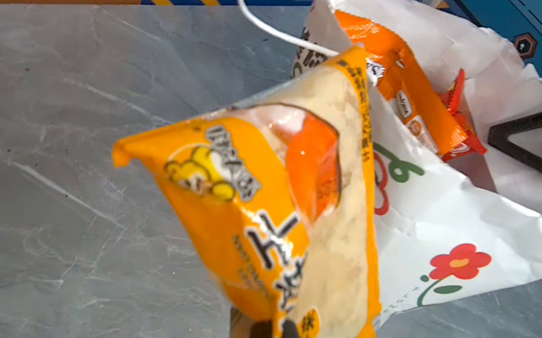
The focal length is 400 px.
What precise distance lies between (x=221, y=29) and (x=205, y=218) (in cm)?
57.4

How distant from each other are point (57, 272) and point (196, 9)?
408 mm

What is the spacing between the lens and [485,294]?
0.528m

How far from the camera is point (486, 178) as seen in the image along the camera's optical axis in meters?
0.333

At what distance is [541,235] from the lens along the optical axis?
25.0 cm

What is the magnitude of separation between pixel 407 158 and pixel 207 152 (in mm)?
176

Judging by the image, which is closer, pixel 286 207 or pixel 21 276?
pixel 286 207

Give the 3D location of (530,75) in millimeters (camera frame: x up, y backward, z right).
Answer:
(72, -316, 212)

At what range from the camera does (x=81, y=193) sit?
16.56 inches

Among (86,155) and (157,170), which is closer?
(157,170)

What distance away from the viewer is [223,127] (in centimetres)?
8.6

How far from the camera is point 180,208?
0.084 m

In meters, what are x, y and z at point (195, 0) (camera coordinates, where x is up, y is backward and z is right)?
(0.264, -0.635, -0.126)

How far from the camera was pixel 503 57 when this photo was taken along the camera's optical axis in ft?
1.080

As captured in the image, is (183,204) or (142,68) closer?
(183,204)

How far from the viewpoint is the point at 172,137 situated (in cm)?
8.2

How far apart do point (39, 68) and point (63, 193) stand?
6.42 inches

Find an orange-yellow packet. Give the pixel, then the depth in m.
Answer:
(262, 199), 0.085 m
